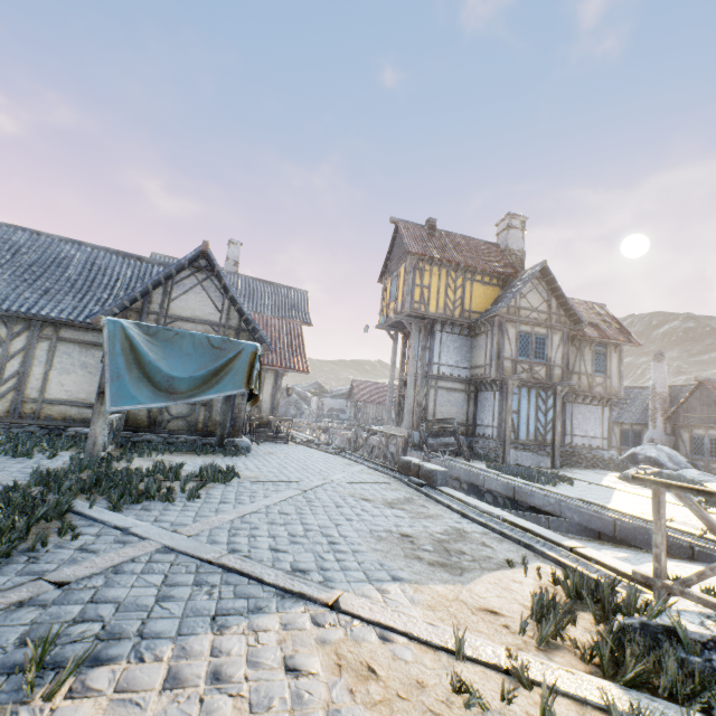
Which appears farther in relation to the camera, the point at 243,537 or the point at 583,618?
the point at 243,537

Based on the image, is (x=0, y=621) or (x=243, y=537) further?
(x=243, y=537)

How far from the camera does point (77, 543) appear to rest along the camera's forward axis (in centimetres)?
393

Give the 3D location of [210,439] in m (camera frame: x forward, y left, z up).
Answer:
(11.20, 4.60, -2.54)

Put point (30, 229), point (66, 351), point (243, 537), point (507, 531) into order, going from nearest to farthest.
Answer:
1. point (243, 537)
2. point (507, 531)
3. point (66, 351)
4. point (30, 229)

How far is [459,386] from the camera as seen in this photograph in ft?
63.1

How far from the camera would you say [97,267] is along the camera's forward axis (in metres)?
12.0

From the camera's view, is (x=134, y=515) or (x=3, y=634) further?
(x=134, y=515)

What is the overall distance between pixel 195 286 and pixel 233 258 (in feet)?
45.6

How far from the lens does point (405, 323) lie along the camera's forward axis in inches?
751

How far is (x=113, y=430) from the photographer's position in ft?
29.9

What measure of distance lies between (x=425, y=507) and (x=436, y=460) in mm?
8505

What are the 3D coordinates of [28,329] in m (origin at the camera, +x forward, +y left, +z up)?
(9.99, 9.20, 0.80)

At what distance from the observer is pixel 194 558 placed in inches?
152

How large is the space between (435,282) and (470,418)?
24.6 ft

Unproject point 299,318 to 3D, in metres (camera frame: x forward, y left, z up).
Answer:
(23.91, 3.92, 2.65)

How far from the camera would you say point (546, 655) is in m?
2.86

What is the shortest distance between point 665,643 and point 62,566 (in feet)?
17.1

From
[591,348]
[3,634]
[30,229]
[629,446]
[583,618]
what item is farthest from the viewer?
[629,446]

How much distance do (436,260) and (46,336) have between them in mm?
16011

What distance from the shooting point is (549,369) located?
17.8 meters

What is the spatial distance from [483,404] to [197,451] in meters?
14.1

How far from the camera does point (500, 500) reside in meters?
11.6
